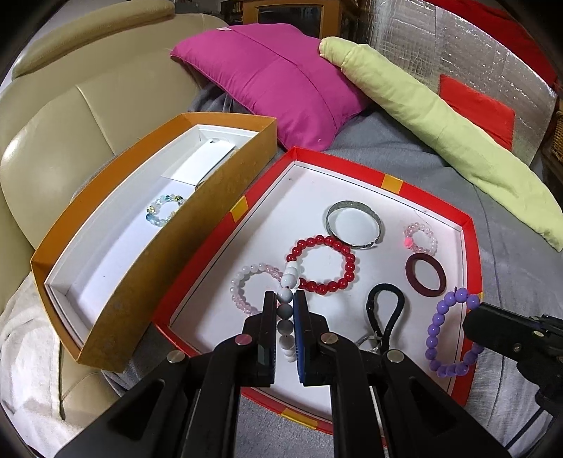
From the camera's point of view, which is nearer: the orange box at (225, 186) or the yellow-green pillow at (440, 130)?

the orange box

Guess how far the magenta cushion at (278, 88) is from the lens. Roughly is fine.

about 0.29 meters

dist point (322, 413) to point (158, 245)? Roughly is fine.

about 0.18 meters

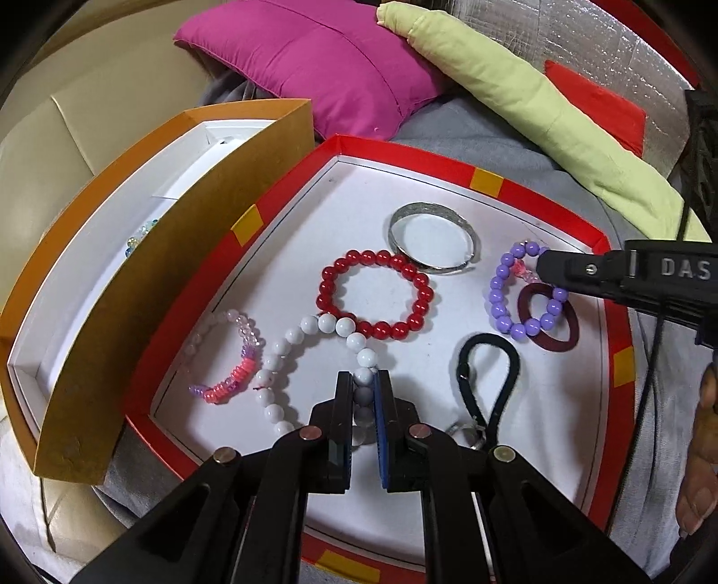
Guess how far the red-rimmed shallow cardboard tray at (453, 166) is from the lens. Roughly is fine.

about 0.20 meters

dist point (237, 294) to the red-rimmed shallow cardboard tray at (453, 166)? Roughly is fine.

about 0.19 meters

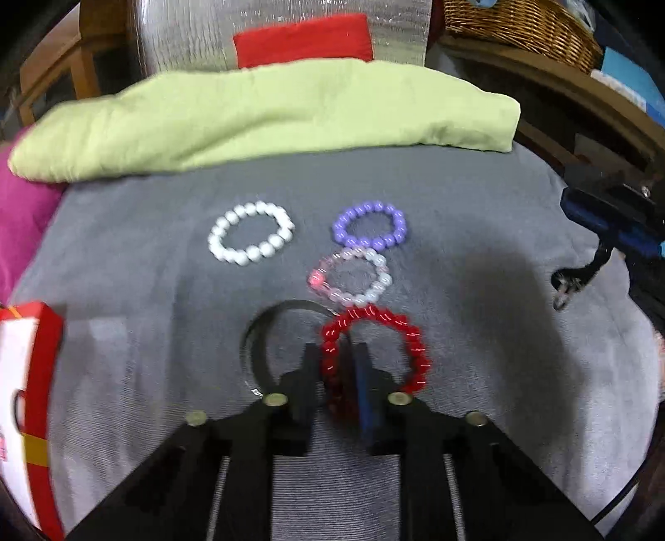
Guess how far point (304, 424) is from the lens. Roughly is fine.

about 0.07 meters

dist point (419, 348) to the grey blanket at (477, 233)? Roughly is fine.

about 0.13 meters

